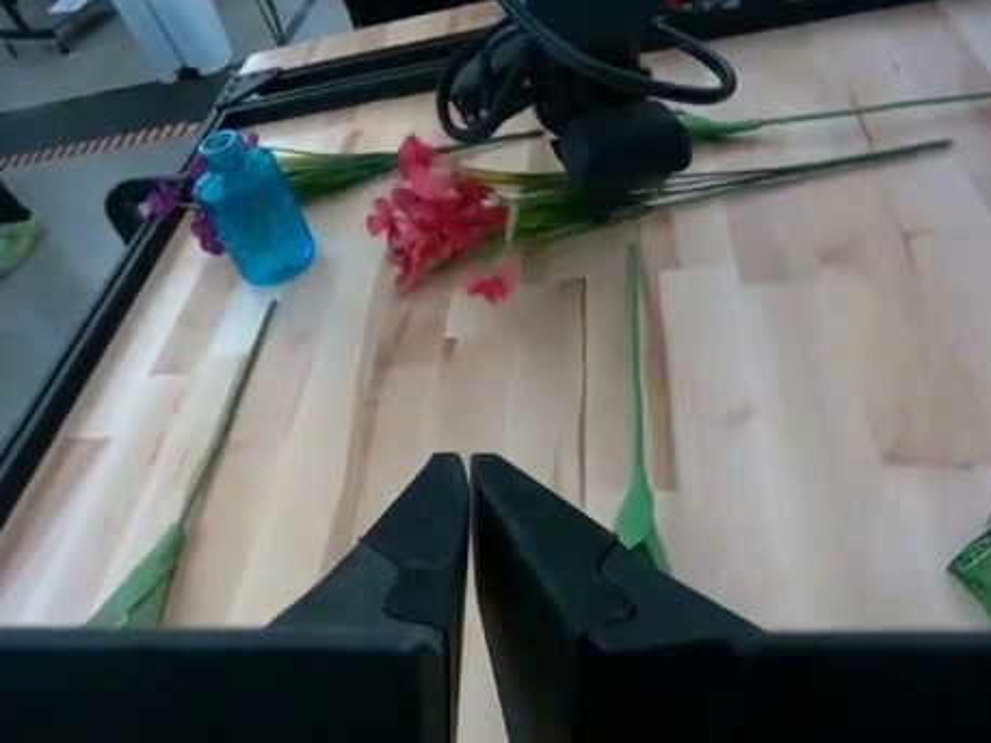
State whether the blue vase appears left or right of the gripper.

left

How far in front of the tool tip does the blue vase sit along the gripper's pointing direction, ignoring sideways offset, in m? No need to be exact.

around 0.40 m

